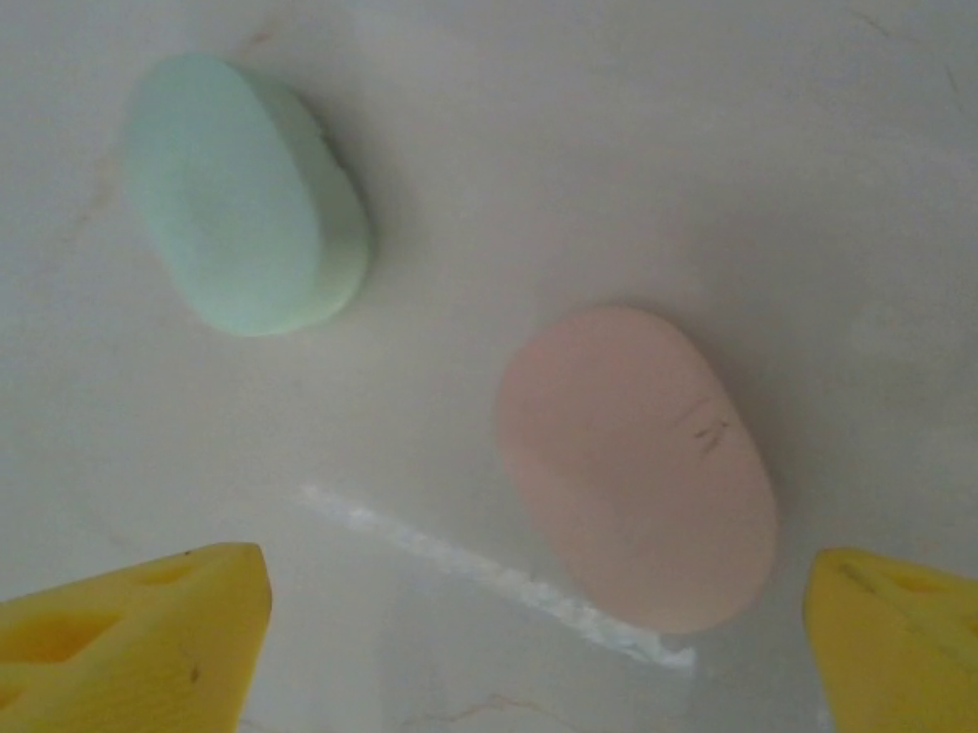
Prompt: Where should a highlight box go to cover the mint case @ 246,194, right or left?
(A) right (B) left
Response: B

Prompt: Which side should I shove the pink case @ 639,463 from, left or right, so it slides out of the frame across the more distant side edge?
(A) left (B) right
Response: B

